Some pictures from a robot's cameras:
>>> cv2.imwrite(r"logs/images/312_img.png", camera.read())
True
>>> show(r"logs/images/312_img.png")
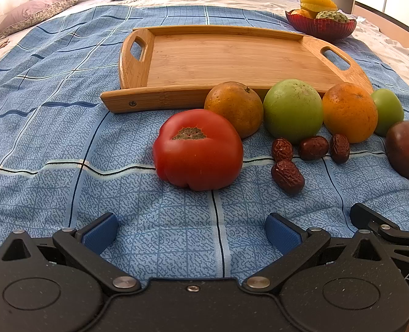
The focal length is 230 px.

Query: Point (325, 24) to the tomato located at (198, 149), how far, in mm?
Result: 559 millimeters.
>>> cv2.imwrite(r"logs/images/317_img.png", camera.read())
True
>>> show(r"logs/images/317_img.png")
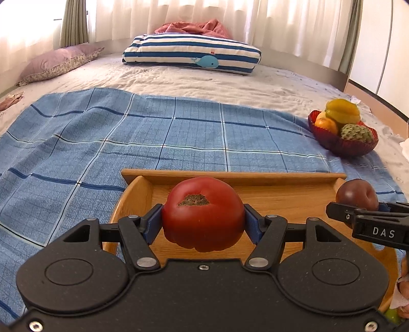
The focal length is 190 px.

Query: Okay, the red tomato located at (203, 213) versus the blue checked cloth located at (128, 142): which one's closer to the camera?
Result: The red tomato.
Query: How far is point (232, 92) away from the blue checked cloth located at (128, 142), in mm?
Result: 434 millimeters.
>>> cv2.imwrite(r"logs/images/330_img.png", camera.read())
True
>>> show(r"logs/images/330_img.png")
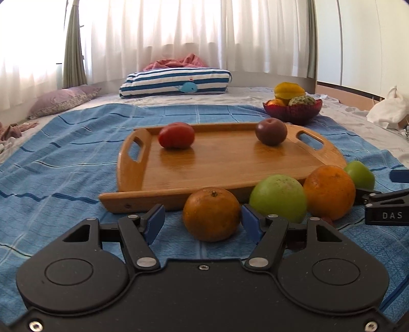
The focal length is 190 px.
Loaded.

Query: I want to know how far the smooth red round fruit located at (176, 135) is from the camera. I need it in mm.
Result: 319 millimeters.
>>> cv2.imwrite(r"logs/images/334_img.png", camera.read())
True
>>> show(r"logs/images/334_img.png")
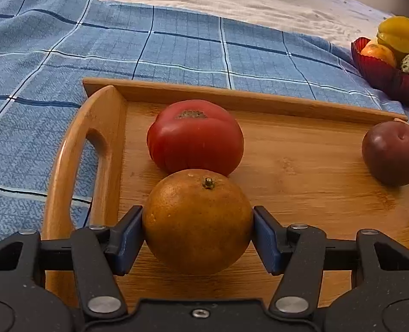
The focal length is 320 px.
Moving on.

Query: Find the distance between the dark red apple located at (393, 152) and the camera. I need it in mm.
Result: 241 millimeters.
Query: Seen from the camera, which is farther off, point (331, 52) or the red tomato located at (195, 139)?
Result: Point (331, 52).
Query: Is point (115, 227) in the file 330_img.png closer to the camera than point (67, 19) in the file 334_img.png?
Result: Yes.
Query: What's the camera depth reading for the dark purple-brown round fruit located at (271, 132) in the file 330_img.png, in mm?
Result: 343 millimeters.
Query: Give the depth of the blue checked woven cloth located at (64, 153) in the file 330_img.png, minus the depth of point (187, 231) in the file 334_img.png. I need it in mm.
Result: 199 millimeters.
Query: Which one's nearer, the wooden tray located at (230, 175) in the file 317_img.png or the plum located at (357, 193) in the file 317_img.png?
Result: The plum.
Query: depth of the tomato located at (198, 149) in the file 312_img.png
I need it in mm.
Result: 147 millimeters.
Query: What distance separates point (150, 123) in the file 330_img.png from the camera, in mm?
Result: 514 millimeters.
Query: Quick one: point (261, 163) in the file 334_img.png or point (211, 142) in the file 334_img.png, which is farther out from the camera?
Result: Point (261, 163) in the file 334_img.png.
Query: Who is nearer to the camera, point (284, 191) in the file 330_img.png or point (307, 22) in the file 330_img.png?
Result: Point (284, 191) in the file 330_img.png.
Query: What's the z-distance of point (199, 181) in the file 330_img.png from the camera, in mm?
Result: 249 millimeters.
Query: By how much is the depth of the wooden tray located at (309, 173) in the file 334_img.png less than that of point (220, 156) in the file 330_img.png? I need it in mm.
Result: 60 millimeters.
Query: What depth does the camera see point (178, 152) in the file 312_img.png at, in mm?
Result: 147 millimeters.
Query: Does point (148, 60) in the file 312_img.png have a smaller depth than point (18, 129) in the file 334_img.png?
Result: No.
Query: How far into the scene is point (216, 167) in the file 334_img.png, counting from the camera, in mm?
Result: 208 millimeters.
